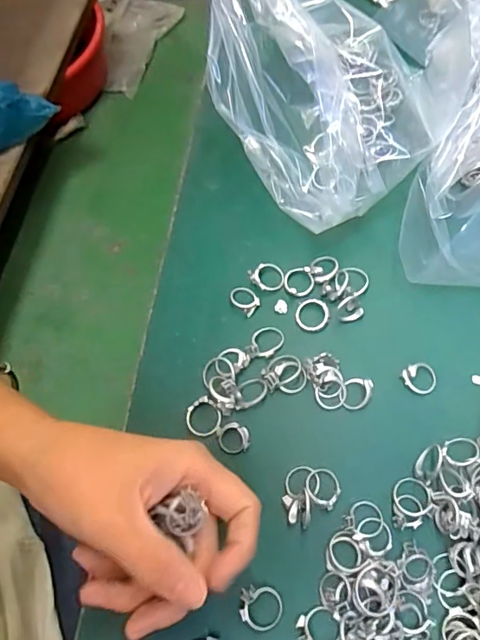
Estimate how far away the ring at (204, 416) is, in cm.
30.6
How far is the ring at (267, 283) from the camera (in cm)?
34.3
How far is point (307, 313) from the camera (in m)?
0.33
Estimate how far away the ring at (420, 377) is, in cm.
31.7
